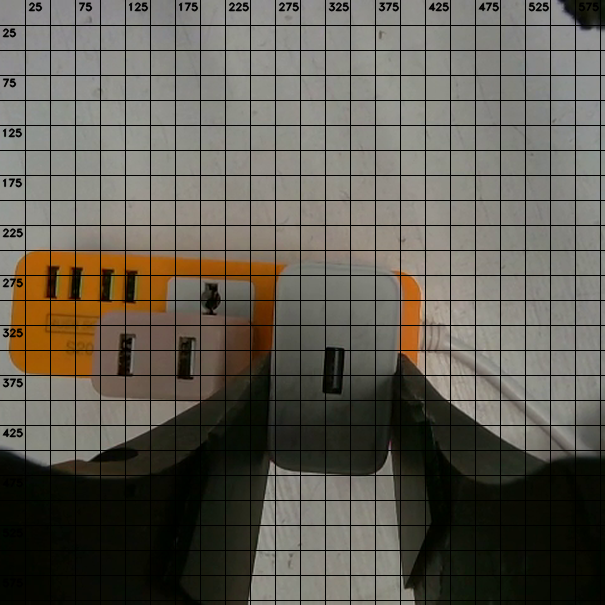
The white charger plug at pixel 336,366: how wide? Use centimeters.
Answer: 3.0 cm
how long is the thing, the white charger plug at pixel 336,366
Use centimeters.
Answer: 5.2 cm
